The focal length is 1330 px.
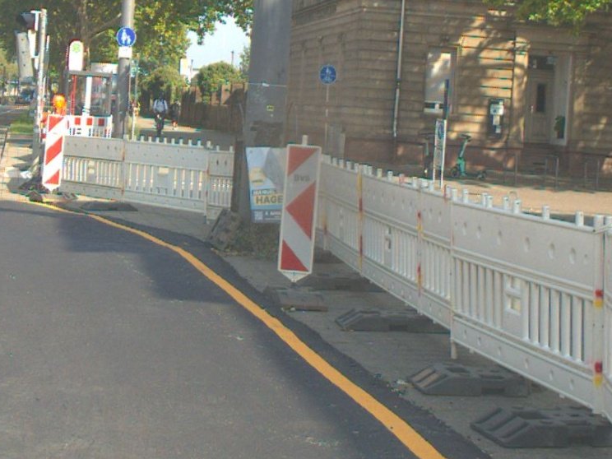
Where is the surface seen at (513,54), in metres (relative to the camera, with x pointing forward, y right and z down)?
(44.72, 6.85, -5.55)

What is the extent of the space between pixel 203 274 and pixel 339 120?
3364cm

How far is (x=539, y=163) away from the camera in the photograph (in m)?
45.1

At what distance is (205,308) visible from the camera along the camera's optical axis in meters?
10.0

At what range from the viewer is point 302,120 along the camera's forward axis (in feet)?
171

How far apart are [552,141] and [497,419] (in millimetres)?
39825

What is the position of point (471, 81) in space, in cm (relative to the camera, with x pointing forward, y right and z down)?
(4457, 546, -468)

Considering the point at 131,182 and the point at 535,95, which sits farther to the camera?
the point at 535,95

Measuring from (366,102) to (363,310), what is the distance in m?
33.8

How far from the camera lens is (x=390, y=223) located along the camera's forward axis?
11.6 meters

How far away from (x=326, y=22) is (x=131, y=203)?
29.7 meters

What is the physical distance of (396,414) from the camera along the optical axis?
693 centimetres

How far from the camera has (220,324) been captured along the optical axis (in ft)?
30.8

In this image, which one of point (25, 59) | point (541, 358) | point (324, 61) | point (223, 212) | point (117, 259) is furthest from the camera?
point (324, 61)

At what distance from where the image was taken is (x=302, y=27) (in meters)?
53.6

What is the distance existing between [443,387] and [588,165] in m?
38.6

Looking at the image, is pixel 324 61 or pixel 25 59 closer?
pixel 25 59

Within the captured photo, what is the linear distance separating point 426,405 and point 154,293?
3481 mm

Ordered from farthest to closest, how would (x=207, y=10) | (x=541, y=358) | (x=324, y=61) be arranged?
(x=207, y=10)
(x=324, y=61)
(x=541, y=358)

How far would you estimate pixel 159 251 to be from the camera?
527 inches

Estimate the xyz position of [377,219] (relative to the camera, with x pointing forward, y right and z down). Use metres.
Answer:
(12.04, 0.64, -0.09)

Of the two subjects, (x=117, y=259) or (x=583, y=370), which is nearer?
(x=583, y=370)

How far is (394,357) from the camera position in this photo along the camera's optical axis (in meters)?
9.19
